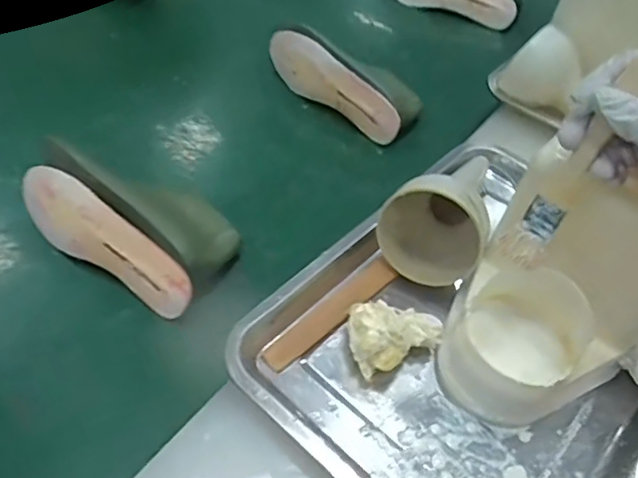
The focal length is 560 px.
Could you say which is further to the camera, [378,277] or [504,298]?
[378,277]

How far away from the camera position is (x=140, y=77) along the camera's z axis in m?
0.779

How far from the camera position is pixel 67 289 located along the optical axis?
520mm

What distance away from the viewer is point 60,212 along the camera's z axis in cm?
53.9

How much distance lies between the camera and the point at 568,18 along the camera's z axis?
2.252ft

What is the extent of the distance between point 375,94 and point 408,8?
34.4 centimetres

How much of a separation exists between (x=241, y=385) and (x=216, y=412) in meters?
0.029

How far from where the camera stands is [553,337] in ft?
1.404

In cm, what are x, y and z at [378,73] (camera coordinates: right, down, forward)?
(7.5, -21.0, 71.4)

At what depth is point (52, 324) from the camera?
1.638ft

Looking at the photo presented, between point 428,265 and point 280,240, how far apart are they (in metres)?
0.159

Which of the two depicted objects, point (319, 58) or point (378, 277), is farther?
point (319, 58)

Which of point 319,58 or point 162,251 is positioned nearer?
point 162,251

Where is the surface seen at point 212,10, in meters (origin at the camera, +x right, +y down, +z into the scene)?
(-0.171, -0.367, 0.905)

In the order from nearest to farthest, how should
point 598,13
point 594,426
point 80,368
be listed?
point 594,426, point 80,368, point 598,13

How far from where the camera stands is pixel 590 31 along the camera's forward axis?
2.234ft

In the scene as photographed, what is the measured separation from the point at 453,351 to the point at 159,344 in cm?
25.5

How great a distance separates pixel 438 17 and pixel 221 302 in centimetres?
67.7

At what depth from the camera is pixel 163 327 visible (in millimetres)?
510

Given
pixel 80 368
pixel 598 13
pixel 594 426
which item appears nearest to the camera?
pixel 594 426

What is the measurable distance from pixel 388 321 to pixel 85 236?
0.969 ft

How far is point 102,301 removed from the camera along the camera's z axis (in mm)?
516

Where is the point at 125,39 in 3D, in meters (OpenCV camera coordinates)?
(-0.286, -0.296, 0.832)
